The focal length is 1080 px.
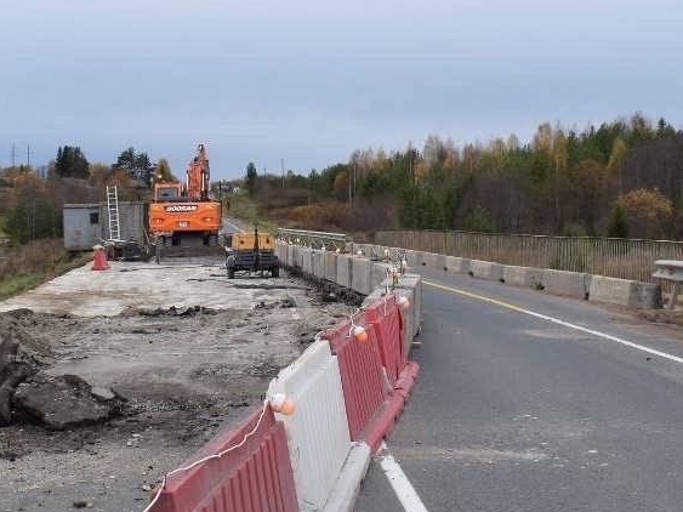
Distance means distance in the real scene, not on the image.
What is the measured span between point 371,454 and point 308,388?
7.01 feet

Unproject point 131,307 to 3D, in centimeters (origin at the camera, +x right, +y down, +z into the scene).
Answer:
(-493, 120, 2523)

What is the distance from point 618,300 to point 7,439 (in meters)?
17.4

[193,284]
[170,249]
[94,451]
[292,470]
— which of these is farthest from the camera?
[170,249]

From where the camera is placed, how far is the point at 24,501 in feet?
24.6

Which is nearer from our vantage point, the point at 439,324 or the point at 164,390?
the point at 164,390

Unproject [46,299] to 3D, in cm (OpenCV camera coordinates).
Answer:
(-792, 115, 2875)

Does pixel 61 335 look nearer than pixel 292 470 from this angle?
No

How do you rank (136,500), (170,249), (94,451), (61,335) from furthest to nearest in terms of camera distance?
(170,249) > (61,335) > (94,451) > (136,500)

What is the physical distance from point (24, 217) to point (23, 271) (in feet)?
104

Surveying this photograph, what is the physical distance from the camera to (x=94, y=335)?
18790mm

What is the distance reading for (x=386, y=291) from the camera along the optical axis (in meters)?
15.0

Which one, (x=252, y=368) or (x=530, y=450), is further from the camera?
(x=252, y=368)

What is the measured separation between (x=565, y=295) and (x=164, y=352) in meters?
14.6

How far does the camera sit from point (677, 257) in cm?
2949

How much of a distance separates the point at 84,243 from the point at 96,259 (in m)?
13.7

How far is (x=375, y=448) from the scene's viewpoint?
344 inches

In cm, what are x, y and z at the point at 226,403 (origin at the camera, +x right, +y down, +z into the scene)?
(-123, 157, 1157)

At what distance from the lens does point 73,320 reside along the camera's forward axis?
2133 cm

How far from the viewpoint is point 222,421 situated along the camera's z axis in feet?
34.3

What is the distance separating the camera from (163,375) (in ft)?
45.0

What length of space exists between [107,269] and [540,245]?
16.8m

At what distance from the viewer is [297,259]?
3689cm
